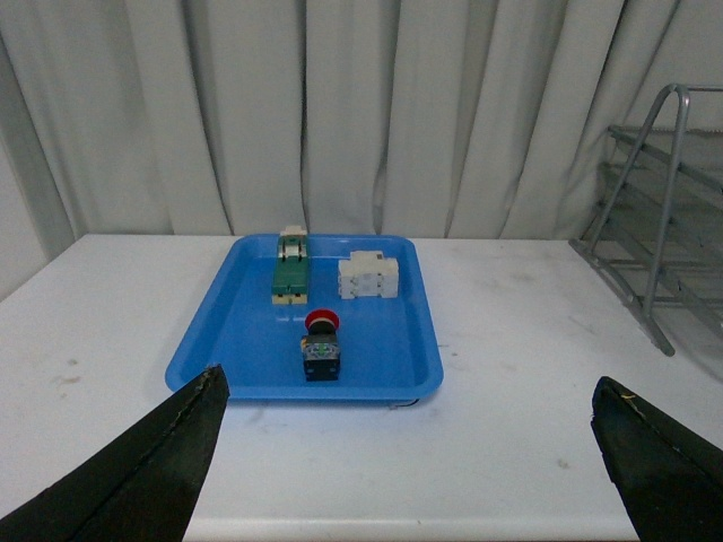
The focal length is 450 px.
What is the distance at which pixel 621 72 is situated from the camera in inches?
23.21

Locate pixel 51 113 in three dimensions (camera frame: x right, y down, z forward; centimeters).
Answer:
(-43.4, -23.0, 62.6)

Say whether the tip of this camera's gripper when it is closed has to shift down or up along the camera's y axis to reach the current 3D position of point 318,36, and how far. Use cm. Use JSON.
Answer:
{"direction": "up", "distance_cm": 32.8}

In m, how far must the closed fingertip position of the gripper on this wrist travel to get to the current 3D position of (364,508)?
0.29

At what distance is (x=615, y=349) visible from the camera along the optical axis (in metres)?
0.51

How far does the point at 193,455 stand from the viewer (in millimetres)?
85

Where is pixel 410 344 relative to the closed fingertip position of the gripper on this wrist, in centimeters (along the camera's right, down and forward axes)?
(4.7, 5.5, 40.9)

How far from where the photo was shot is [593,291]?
24.32 inches

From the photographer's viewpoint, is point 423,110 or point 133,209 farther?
point 133,209

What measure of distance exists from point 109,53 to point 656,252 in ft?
2.38

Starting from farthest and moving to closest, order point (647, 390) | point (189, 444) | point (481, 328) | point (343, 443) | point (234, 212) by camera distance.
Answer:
point (234, 212) > point (481, 328) > point (647, 390) > point (343, 443) > point (189, 444)

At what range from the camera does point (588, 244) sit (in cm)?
72.2

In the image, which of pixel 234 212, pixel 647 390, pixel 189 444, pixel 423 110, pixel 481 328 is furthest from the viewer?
pixel 234 212

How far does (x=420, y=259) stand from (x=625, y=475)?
606mm

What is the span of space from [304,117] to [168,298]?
31.0cm

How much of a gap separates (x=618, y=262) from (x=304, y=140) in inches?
19.32

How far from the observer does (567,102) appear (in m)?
0.61

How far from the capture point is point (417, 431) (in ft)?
1.35

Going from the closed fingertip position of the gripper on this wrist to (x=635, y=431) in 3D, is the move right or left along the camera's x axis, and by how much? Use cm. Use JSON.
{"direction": "right", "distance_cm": 4.3}

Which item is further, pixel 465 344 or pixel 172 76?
pixel 172 76

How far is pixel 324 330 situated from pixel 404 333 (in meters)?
0.10

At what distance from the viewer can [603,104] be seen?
61.4cm

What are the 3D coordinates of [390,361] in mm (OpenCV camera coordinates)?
(31, 91, 489)

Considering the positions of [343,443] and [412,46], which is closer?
[343,443]

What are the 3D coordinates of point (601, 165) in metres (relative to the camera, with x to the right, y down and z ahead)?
(0.357, -0.167, 0.665)

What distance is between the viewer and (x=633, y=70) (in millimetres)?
588

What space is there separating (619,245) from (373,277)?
39.7cm
